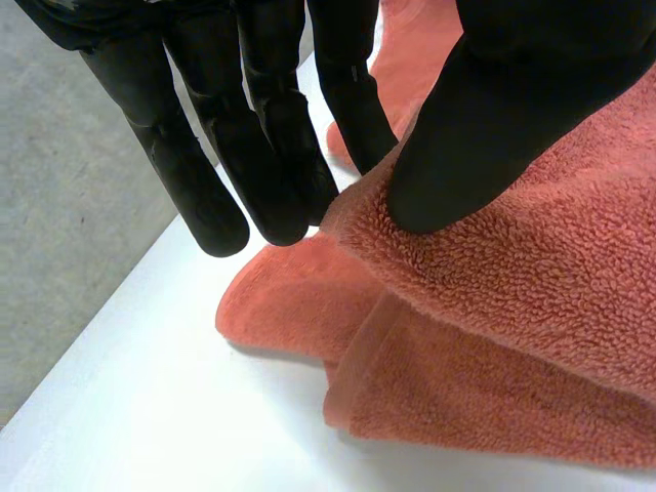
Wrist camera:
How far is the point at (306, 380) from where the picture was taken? Looks like 26.1 centimetres.
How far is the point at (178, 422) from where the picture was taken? Looks like 31.9 centimetres.
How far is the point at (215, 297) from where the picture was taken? Looks like 40.5 centimetres.
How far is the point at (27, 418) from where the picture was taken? Looks like 52.5 centimetres.
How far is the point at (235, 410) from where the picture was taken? Looks like 28.8 centimetres.
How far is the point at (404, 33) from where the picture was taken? Looks like 50.0 centimetres.
